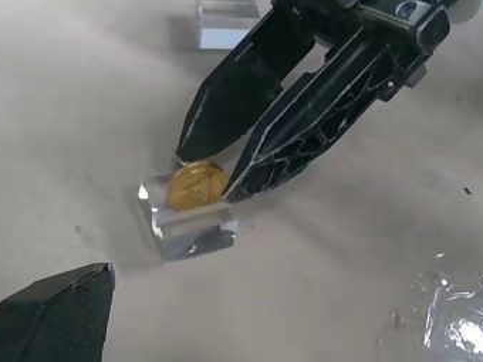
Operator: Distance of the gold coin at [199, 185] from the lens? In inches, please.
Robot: Roughly 8 inches.
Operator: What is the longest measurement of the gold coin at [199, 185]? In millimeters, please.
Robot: Roughly 23 millimeters.
